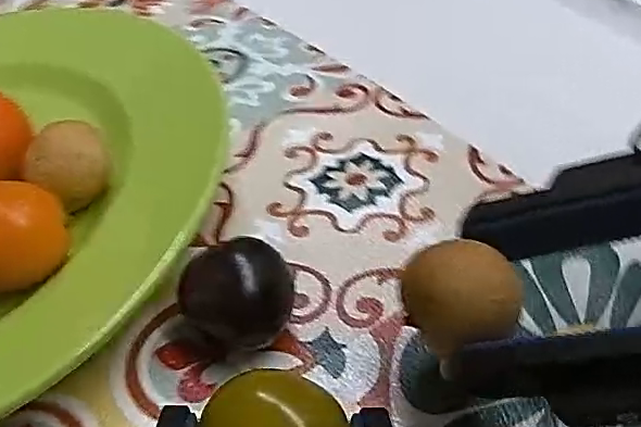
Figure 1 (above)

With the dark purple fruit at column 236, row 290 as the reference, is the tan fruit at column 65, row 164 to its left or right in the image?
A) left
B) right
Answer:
A) left
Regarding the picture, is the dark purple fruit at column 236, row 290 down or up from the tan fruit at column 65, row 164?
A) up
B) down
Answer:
B) down
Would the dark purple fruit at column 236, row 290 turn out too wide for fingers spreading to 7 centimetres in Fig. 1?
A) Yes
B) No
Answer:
B) No
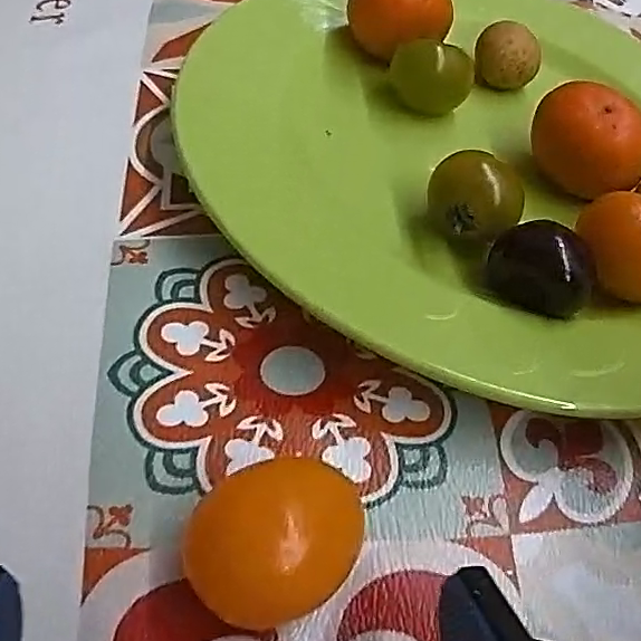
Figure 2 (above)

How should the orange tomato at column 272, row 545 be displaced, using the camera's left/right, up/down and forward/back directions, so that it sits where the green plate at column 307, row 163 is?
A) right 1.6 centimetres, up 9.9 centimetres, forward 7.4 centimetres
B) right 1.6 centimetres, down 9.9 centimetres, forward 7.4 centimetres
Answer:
A) right 1.6 centimetres, up 9.9 centimetres, forward 7.4 centimetres
